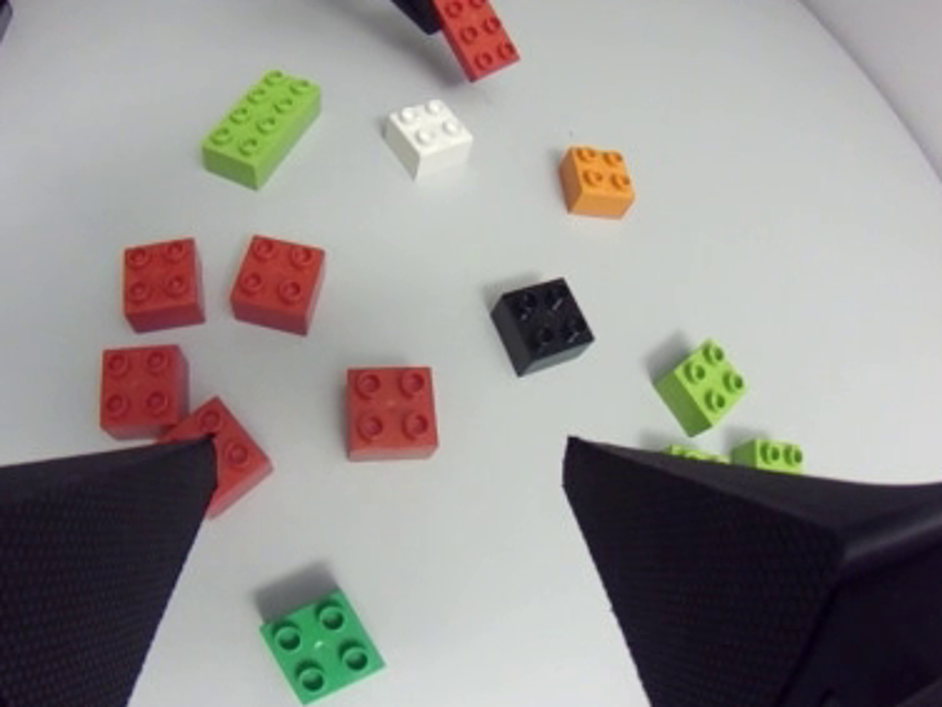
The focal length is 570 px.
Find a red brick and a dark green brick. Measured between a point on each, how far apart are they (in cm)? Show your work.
Red brick: pixel (388, 413), depth ≈ 20.1 cm
Dark green brick: pixel (326, 640), depth ≈ 16.1 cm
Difference across the image ≈ 7.3 cm
Depth difference = 20.1 − 16.1 = 4.0 cm
Distance = √(difference across the image² + depth difference²) = √(7.3² + 4.0²) = 8.3 cm
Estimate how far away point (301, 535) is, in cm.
19.4
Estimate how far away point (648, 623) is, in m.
0.075
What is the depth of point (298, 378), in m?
0.223
